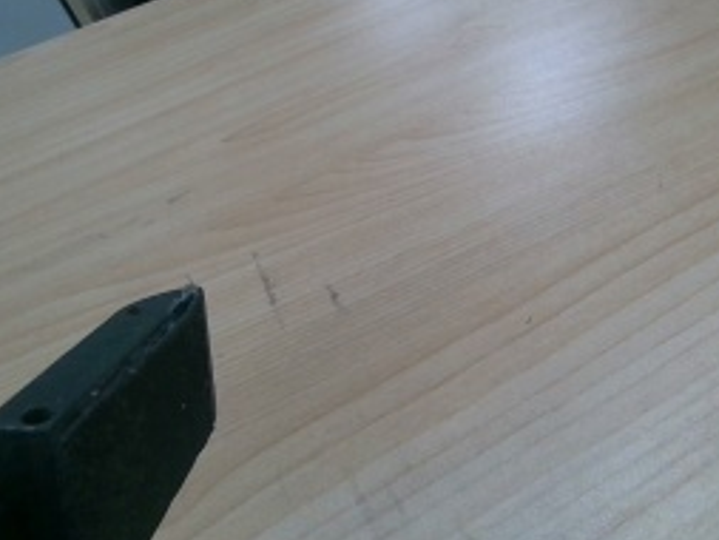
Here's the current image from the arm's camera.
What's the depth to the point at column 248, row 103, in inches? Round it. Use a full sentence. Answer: From the lens, the point at column 248, row 103 is about 13 inches away.
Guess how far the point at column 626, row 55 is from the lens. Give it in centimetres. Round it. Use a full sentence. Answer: Relative to the camera, the point at column 626, row 55 sits at a depth of 28 centimetres.
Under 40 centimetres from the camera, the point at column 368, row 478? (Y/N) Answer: Y
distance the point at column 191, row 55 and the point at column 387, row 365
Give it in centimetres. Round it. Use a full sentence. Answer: The estimated distance from the point at column 387, row 365 to the point at column 191, row 55 is 25 centimetres.
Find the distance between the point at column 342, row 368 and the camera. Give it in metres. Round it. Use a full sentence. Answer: From the lens, the point at column 342, row 368 is about 0.21 metres away.
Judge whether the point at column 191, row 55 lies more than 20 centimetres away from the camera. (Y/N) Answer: Y
